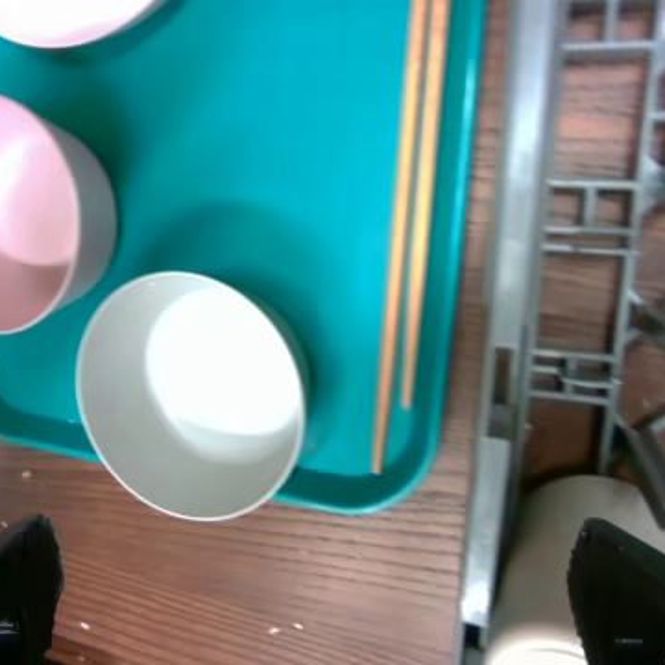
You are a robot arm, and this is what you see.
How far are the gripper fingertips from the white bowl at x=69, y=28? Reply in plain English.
0.319 metres away.

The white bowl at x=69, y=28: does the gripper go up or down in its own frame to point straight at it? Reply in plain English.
Move up.

